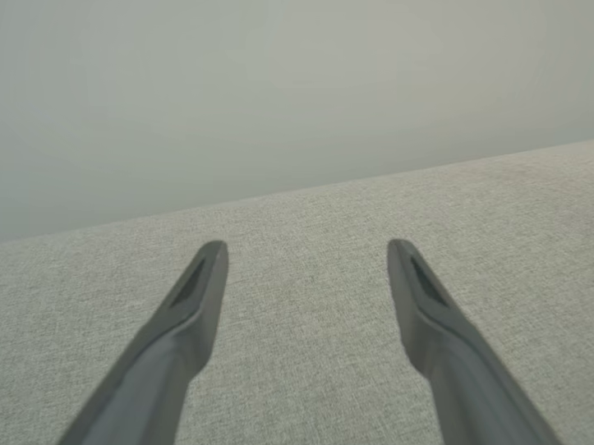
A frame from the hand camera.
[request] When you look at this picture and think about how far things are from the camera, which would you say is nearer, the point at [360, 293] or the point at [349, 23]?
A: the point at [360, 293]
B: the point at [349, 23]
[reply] A
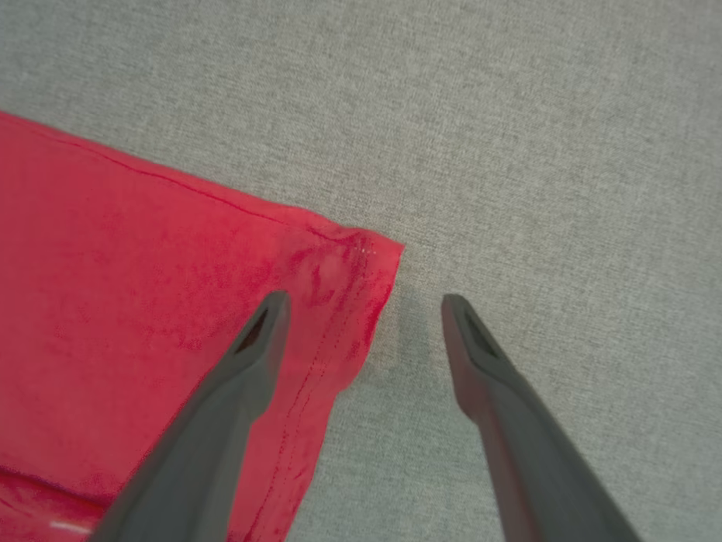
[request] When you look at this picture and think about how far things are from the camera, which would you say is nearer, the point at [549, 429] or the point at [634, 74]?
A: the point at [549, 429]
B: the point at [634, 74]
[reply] A
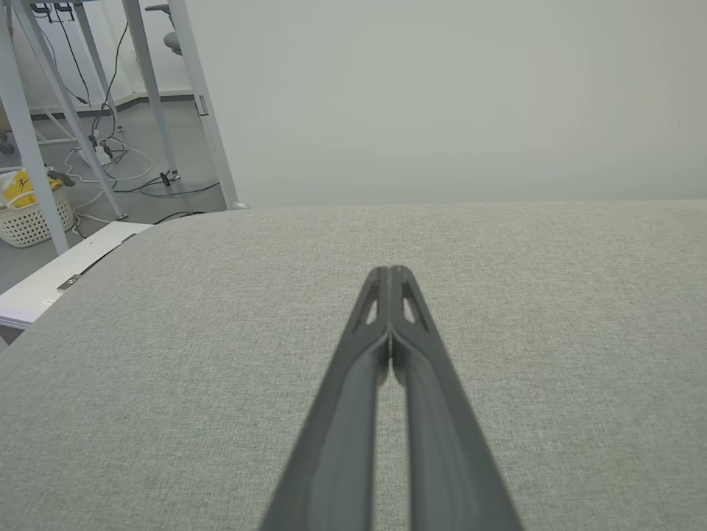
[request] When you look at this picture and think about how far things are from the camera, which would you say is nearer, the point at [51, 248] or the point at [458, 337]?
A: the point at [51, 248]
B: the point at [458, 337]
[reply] B
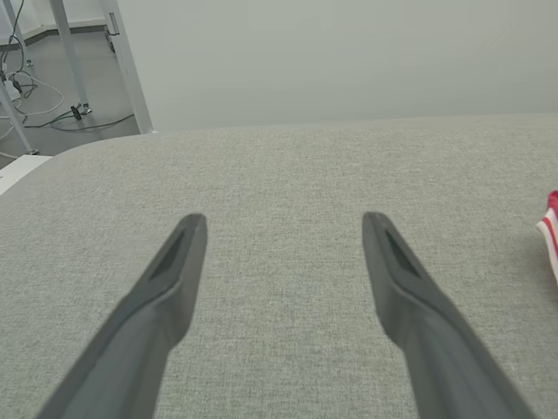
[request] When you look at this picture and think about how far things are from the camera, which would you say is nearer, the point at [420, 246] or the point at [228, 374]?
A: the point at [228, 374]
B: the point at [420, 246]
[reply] A
